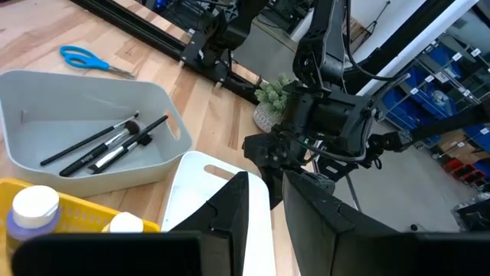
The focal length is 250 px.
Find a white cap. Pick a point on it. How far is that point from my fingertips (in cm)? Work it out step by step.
Where the fingertips would meet: at (269, 184), depth ≈ 11.0 cm
White cap: at (36, 200), depth ≈ 18.8 cm
Forward = object depth − fingertip depth = 18.8 − 11.0 = 7.8 cm
Right of the fingertips ≈ -17.2 cm
Down from the fingertips ≈ 2.7 cm
Total distance = √(forward² + right² + down²) = √(7.8² + (-17.2)² + 2.7²) = 19.1 cm
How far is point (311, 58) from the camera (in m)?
0.359
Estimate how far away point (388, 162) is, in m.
3.505
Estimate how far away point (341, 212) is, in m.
0.068
